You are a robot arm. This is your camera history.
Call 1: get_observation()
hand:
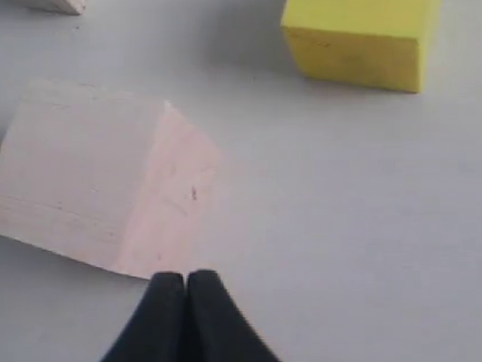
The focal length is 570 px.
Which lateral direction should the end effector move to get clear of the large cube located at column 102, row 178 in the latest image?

Right

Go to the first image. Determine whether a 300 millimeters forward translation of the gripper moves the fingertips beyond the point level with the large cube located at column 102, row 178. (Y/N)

Y

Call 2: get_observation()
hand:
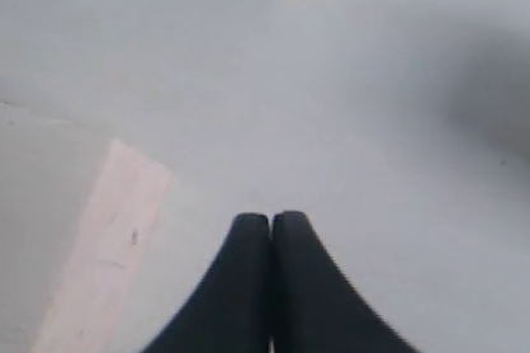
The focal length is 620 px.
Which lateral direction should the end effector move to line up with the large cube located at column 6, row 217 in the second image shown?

Left

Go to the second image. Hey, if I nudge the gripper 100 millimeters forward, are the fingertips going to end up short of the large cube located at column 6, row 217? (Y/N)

N

